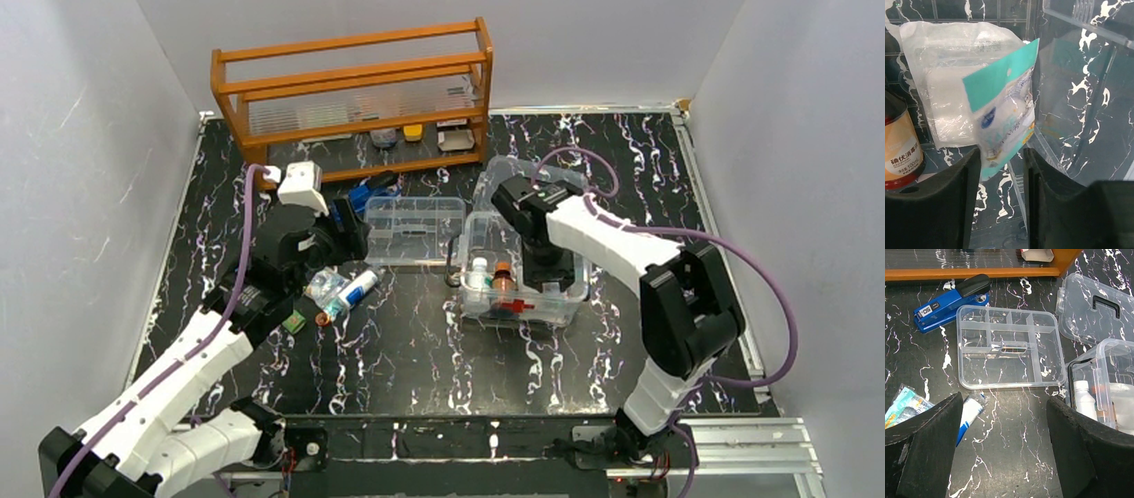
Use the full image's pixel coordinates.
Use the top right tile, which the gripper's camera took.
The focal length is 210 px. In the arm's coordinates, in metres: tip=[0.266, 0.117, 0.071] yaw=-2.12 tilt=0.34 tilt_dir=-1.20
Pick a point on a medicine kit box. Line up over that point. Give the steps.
Medicine kit box: pixel (1091, 105)
Where the gripper would land: (990, 109)
Offset right in the image ≈ 0.113 m
Offset up in the image ≈ -0.009 m
Image right, in the arm's axes = (cos(yaw), sin(yaw)) = (cos(-2.12), sin(-2.12)) = (-0.522, -0.853)
Image up, in the arm's axes = (-sin(yaw), cos(yaw)) = (0.853, -0.522)
Move = offset right * image right + offset up * image up = 0.113 * (-0.522, -0.853) + (-0.009) * (0.853, -0.522) = (-0.067, -0.092) m
Target = tip + move = (0.266, 0.117) + (-0.067, -0.092) = (0.199, 0.025) m
Distance to move = sqrt((-0.067)^2 + (-0.092)^2) = 0.114 m
Lined up to begin with (within 0.02 m)? 0.114 >= 0.02, so no
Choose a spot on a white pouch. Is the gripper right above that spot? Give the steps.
White pouch: pixel (939, 84)
Where the gripper would land: (990, 109)
Offset right in the image ≈ -0.039 m
Offset up in the image ≈ 0.037 m
Image right, in the arm's axes = (cos(yaw), sin(yaw)) = (cos(-2.12), sin(-2.12)) = (-0.522, -0.853)
Image up, in the arm's axes = (-sin(yaw), cos(yaw)) = (0.853, -0.522)
Move = offset right * image right + offset up * image up = -0.039 * (-0.522, -0.853) + 0.037 * (0.853, -0.522) = (0.052, 0.014) m
Target = tip + move = (0.266, 0.117) + (0.052, 0.014) = (0.318, 0.131) m
Distance to move = sqrt(0.052^2 + 0.014^2) = 0.054 m
Lined up (within 0.02 m)? 0.054 >= 0.02, so no
